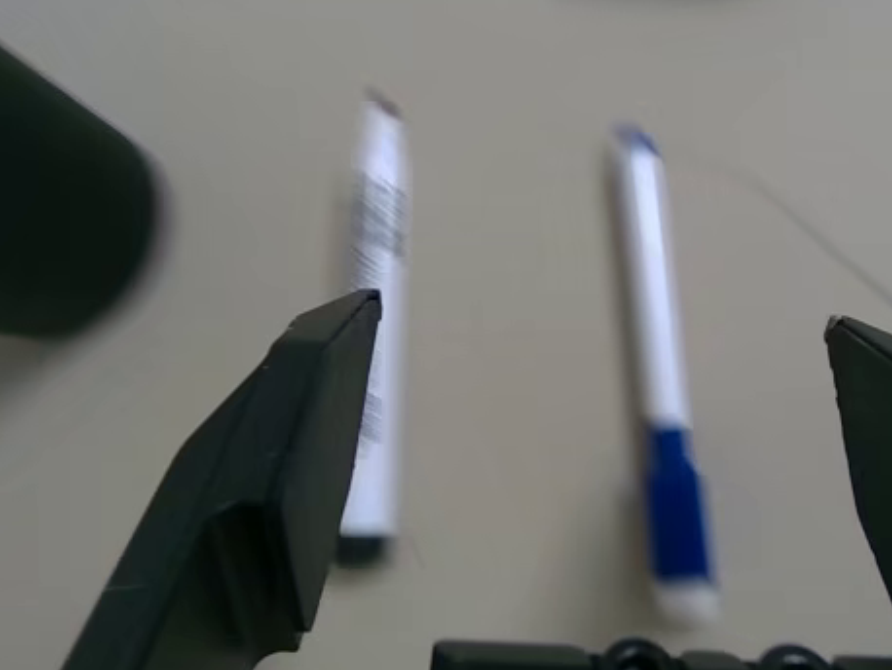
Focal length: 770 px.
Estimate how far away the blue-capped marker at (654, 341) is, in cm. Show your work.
Real size: about 12.1 cm
Edge pixels: (627, 127), (690, 623)
Apparent size = sqrt((690 - 627)^2 + (623 - 127)^2) = 500 px
Distance from the camera = focal length * real size / apparent size = 770 * 12.1 / 500 = 18.6 cm
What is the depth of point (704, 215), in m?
0.19
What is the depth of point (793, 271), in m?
0.19
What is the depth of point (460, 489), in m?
0.19
